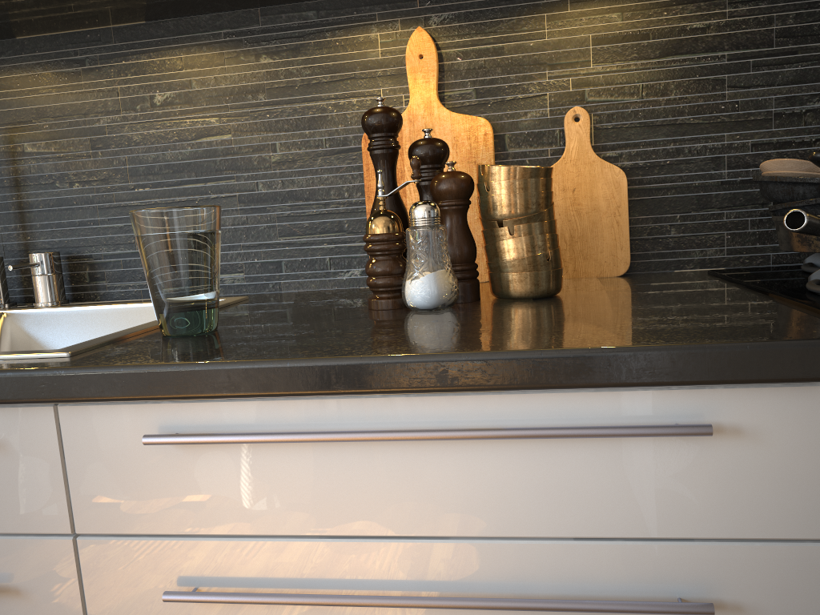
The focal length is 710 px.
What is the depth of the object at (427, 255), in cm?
88.2
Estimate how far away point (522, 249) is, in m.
0.922
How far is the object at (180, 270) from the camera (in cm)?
82.8
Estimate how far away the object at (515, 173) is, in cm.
93.1
